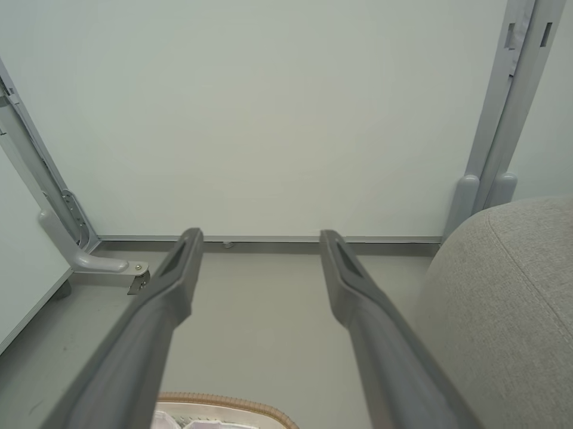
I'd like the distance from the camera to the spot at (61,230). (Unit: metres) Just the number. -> 0.599
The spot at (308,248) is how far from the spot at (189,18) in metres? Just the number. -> 0.566
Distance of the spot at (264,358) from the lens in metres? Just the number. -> 0.536
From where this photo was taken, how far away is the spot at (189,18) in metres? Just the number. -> 0.456
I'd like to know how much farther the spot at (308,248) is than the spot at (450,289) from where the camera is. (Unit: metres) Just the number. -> 0.425
